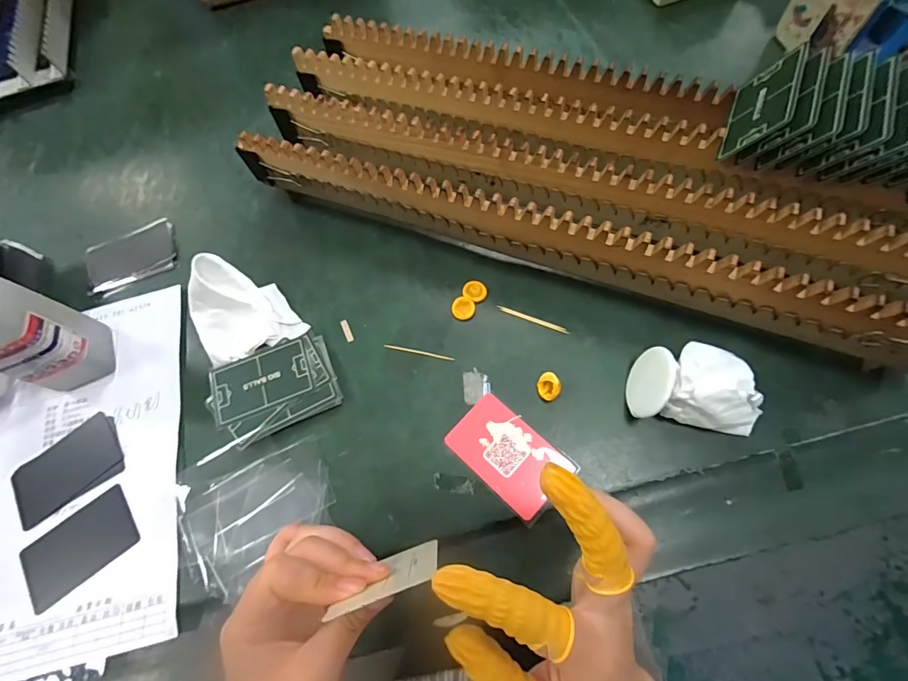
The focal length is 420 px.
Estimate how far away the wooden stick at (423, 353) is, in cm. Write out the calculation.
Endpoints: (384, 345), (454, 360)
True span ≈ 6.2 cm
Apparent span = √((454 - 384)² + (360 - 345)²) = 72 px
Distance = focal length · true span / apparent span = 420 · 6.2 / 72 = 36.2 cm
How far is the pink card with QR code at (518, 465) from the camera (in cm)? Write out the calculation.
Endpoints: (458, 422), (546, 503)
True span ≈ 9.1 cm
Apparent span = √((546 - 458)² + (503 - 422)²) = 120 px
Distance = focal length · true span / apparent span = 420 · 9.1 / 120 = 31.9 cm
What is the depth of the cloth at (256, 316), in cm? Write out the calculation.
Endpoints: (200, 252), (241, 359)
True span ≈ 10.1 cm
Apparent span = √((241 - 200)² + (359 - 252)²) = 115 px
Distance = focal length · true span / apparent span = 420 · 10.1 / 115 = 36.9 cm
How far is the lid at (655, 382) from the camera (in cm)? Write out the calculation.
Endpoints: (662, 346), (638, 418)
True span ≈ 5.5 cm
Apparent span = √((662 - 638)² + (418 - 346)²) = 76 px
Distance = focal length · true span / apparent span = 420 · 5.5 / 76 = 30.4 cm
